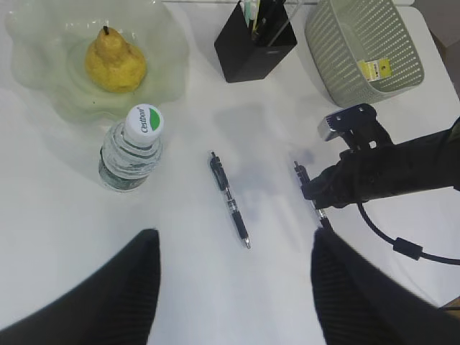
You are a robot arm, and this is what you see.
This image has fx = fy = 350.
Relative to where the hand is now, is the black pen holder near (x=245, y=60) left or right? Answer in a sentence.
The answer is right.
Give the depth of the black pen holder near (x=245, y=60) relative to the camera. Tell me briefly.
About 0.512 metres from the camera.
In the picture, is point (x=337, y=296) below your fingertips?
Yes.
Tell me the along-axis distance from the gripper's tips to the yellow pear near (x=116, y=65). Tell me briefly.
About 0.349 metres.
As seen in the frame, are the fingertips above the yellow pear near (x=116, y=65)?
No.
